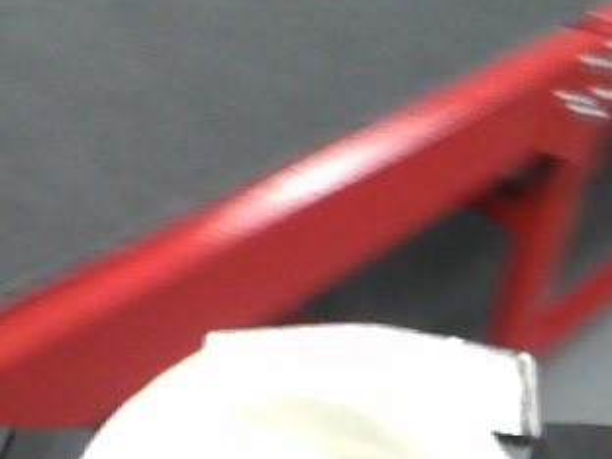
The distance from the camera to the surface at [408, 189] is 680 millimetres.
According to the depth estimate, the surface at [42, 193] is 638 millimetres from the camera.
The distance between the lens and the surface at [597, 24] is 827 millimetres.
